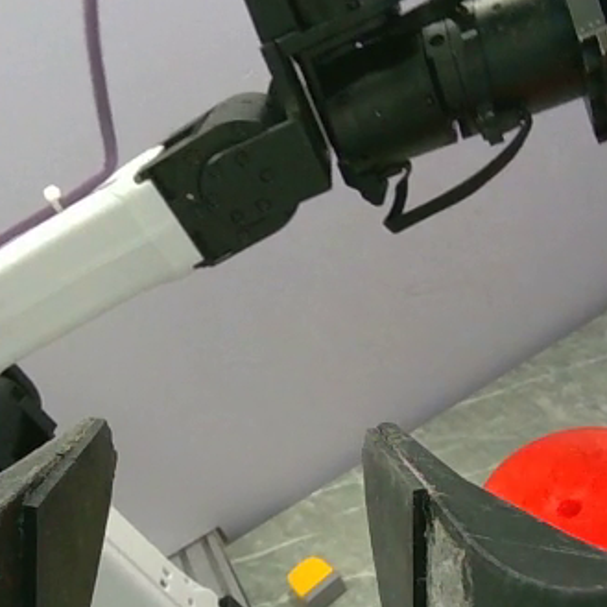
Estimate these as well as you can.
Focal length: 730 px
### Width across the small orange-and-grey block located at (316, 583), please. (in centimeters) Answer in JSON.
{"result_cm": 4.7}

